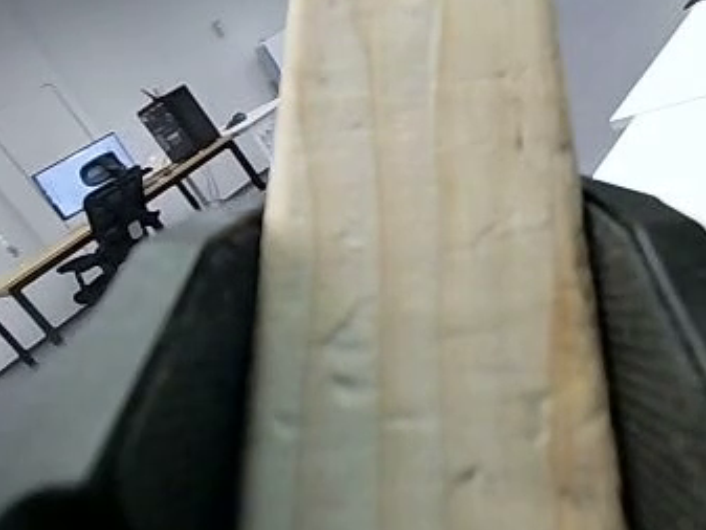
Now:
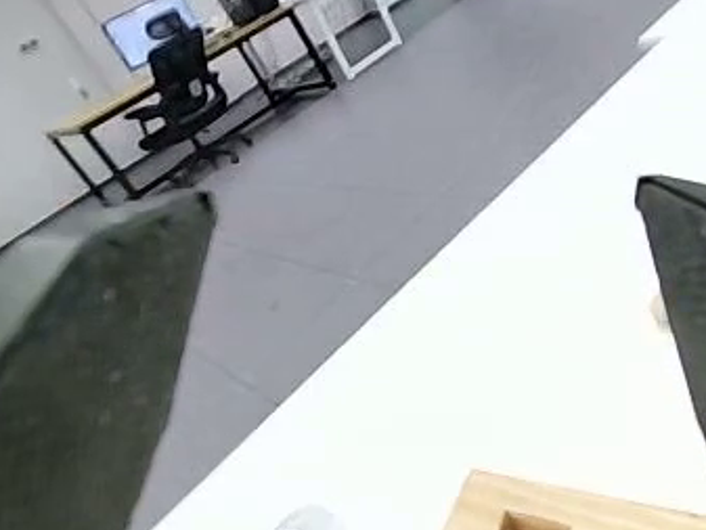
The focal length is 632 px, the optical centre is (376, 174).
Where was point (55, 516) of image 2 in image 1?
on the gripper
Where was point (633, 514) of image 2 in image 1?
out of view
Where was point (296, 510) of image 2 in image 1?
out of view
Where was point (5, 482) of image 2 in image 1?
on the gripper
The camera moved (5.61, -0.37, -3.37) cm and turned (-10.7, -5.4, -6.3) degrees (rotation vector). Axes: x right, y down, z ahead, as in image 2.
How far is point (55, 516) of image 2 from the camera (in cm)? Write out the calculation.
In image 1: it moves with the camera, so can't triangulate
Depth ≈ 6.2 cm
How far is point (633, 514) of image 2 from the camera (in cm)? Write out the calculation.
In image 1: out of view, so can't triangulate
Depth ≈ 27.2 cm
